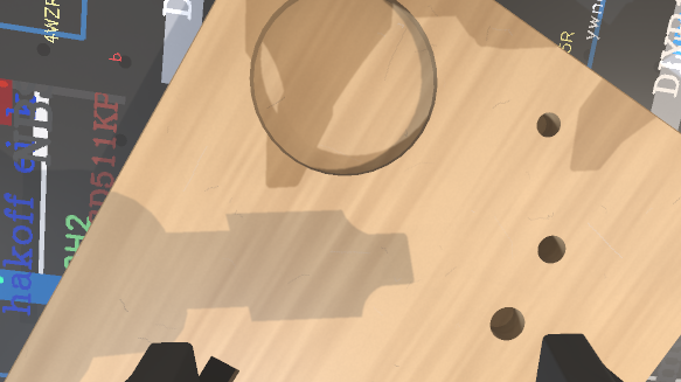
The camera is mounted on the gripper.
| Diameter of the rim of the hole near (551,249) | 0.9 centimeters |
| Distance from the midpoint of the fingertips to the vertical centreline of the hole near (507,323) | 4.7 centimeters |
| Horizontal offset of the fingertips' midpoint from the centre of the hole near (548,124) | 7.4 centimeters |
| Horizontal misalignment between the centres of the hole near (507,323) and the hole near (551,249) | 2.7 centimeters |
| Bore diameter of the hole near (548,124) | 0.7 centimeters |
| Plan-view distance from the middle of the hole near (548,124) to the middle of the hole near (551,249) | 3.8 centimeters |
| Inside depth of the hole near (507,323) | 1.0 centimeters |
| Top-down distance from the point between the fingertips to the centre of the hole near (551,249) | 6.0 centimeters |
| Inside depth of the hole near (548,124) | 1.0 centimeters |
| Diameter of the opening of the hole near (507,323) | 1.1 centimeters |
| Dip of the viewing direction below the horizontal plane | 82° |
